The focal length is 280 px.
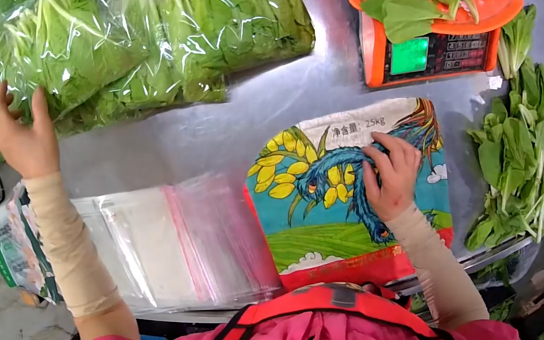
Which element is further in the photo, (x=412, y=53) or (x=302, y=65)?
(x=302, y=65)

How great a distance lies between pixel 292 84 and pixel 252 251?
0.284 metres

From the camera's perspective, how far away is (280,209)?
1.470 feet

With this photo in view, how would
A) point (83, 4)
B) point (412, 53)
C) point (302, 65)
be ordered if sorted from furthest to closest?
point (302, 65)
point (412, 53)
point (83, 4)

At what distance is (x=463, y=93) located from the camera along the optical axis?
0.365 meters

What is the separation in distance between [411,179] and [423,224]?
0.243ft

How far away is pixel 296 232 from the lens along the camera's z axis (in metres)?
0.457

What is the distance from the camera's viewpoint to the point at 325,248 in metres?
0.460

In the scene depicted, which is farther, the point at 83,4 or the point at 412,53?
the point at 412,53

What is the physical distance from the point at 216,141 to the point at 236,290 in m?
0.281

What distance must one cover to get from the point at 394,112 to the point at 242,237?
1.038 ft

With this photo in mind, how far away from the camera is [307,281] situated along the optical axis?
474 millimetres

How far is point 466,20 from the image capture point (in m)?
0.239

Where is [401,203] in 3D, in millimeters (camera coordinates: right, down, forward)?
(192, 51, 379)

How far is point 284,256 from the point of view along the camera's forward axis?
1.523 ft

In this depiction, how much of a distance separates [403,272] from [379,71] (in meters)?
0.355

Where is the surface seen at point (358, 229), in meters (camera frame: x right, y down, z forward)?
(0.148, 0.101, 0.450)

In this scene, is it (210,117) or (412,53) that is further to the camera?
(210,117)

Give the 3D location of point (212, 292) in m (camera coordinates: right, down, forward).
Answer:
(-0.108, 0.238, 0.491)

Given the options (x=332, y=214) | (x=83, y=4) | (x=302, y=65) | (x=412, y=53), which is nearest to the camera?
(x=83, y=4)

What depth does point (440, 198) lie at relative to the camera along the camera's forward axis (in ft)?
1.377

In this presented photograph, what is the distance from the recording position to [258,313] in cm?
24.8

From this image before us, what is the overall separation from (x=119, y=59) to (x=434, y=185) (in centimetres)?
50.6
